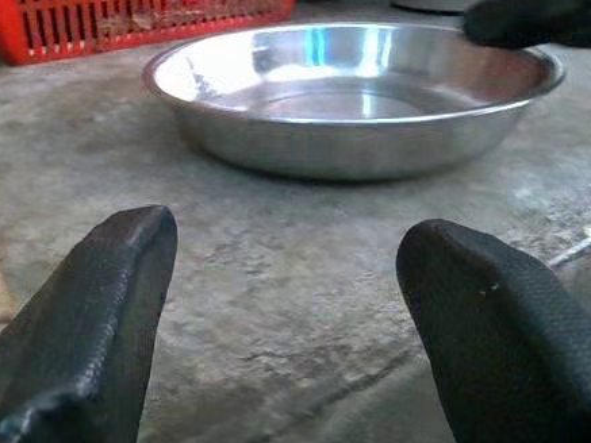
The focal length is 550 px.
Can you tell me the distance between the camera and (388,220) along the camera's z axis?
174 millimetres

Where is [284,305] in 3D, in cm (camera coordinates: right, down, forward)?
(-0.3, 2.1, 13.8)

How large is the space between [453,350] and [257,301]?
0.063 metres

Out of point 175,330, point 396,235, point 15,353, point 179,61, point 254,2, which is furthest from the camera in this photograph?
point 254,2

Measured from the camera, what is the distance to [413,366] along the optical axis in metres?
0.129

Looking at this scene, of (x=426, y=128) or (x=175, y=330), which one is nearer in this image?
(x=175, y=330)

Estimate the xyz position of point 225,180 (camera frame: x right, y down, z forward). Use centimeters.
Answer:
(-2.6, -1.5, 20.1)

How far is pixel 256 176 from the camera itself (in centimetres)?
20.3

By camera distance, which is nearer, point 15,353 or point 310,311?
point 15,353

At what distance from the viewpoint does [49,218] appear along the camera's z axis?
17.7 centimetres

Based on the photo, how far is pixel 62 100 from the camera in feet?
0.963

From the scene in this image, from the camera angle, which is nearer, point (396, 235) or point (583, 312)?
point (583, 312)

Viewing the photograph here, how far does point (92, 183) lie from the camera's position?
20.0 centimetres

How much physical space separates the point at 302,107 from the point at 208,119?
87 mm

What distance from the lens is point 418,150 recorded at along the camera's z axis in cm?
18.0

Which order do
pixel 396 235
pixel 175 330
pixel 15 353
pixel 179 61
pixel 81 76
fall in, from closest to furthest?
pixel 15 353, pixel 175 330, pixel 396 235, pixel 179 61, pixel 81 76

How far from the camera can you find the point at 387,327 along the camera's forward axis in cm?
13.2

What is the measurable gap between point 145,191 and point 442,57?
162mm

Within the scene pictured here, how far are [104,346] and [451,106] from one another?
0.228 m

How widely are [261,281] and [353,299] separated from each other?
2.4cm

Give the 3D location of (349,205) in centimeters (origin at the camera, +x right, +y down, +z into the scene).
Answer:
(1.7, -0.5, 18.3)

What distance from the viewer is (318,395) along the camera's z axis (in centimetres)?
11.8

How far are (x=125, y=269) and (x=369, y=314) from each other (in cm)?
7.6
